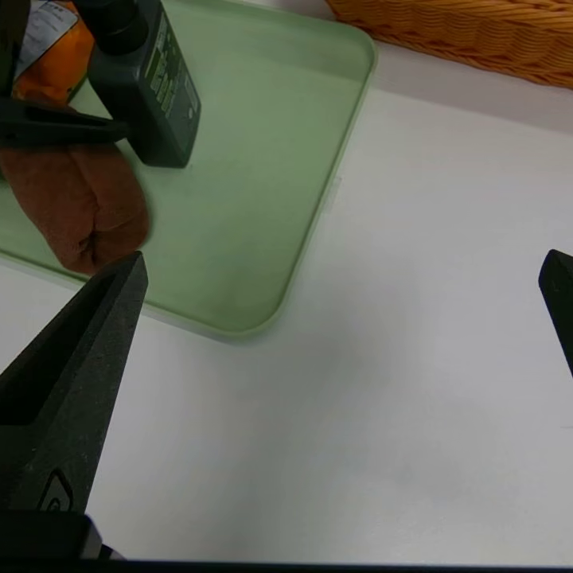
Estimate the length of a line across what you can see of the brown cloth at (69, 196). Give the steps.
True span ≈ 7.1 cm
Edge pixels: (30, 218), (129, 164)
Apparent span = √((129 - 30)² + (218 - 164)²) = 113 px
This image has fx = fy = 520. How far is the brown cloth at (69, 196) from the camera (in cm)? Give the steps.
Depth = focal length × true span / apparent span = 520 × 7.1 / 113 = 32.7 cm
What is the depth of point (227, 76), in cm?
41.3
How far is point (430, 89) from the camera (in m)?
0.40
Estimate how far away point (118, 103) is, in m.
0.32
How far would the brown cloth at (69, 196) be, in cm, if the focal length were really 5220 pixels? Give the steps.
Depth = focal length × true span / apparent span = 5220 × 7.1 / 113 = 328.0 cm
